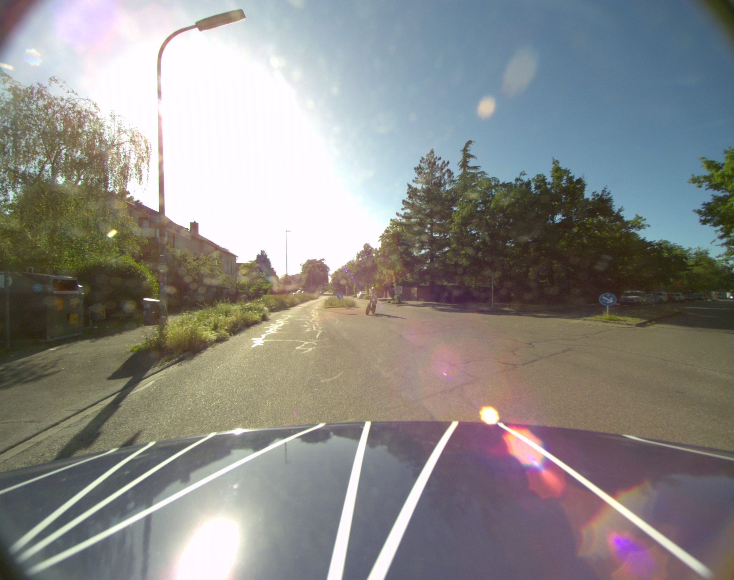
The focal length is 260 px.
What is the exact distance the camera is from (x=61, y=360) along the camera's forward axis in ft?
18.3

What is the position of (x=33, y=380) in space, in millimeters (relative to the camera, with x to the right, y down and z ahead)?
(-5839, 1518, 4493)

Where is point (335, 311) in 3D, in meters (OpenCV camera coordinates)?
(-2.57, 1.39, 19.84)

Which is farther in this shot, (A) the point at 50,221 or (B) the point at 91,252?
(B) the point at 91,252

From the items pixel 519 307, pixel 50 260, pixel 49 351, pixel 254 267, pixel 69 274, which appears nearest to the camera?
pixel 49 351

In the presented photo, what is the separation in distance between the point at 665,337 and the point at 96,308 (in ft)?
68.9

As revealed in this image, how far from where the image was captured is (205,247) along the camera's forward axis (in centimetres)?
2954

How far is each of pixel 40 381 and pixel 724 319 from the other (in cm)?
2988

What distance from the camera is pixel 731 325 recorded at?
1323cm

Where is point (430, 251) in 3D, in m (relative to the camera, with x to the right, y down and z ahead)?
(8.03, -5.40, 33.50)

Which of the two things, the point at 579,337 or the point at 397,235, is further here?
the point at 397,235

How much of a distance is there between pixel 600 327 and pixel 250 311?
56.2 ft

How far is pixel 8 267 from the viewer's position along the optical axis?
26.9 feet

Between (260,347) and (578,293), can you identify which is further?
(578,293)

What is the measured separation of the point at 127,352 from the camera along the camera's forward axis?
6037 mm

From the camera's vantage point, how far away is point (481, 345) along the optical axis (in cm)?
769

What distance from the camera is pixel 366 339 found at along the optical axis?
850 cm

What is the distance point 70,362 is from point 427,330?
396 inches

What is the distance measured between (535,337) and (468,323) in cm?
403

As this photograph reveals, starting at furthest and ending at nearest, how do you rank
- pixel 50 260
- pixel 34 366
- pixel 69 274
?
pixel 69 274, pixel 50 260, pixel 34 366

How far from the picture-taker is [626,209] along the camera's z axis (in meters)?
25.9

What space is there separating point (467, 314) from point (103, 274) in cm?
1910

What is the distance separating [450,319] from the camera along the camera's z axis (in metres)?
14.7
